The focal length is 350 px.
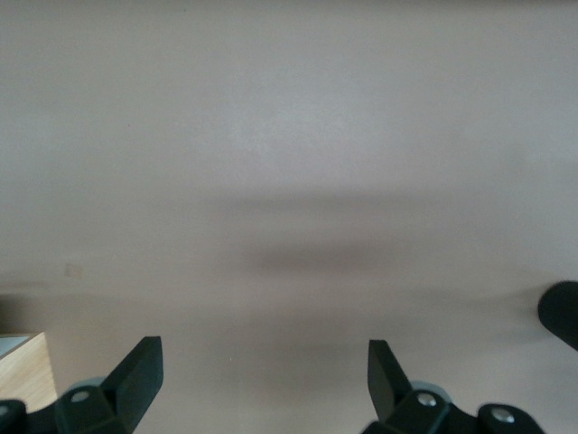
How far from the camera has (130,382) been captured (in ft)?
0.39

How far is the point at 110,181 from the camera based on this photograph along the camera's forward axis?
55.1 centimetres

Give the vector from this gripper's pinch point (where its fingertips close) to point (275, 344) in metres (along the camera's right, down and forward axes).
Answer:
(-0.015, 0.151, 0.423)

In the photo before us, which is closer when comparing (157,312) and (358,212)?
(358,212)

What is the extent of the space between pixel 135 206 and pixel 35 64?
0.26m

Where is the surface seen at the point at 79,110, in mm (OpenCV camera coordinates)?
(-326, -166, 534)

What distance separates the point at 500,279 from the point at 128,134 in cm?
63.1

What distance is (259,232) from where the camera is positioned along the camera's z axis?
557 millimetres

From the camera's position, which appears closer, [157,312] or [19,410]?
[19,410]

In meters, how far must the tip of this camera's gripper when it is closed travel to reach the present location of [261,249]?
0.40

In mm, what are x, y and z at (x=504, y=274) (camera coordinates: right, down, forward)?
(341, 90, 555)

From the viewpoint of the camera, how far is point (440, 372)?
586 mm

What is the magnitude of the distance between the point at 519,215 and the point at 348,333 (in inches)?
12.92

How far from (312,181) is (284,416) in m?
0.41

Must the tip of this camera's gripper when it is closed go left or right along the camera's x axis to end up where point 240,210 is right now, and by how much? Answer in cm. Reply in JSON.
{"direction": "left", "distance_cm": 6.9}

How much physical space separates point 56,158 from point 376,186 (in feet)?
1.65

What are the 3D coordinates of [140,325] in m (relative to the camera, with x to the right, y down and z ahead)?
(-0.256, 0.181, 0.589)

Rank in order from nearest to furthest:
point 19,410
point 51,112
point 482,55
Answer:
point 19,410, point 482,55, point 51,112

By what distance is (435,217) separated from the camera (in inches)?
21.41

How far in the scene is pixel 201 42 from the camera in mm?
512

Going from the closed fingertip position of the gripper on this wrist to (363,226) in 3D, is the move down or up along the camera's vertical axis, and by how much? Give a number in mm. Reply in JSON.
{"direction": "up", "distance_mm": 47}

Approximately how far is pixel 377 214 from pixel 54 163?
51.7 centimetres

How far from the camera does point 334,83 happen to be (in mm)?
516

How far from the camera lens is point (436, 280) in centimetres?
56.0

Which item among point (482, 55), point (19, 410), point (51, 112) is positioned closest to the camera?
point (19, 410)

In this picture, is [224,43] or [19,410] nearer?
[19,410]

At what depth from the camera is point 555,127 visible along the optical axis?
0.52m
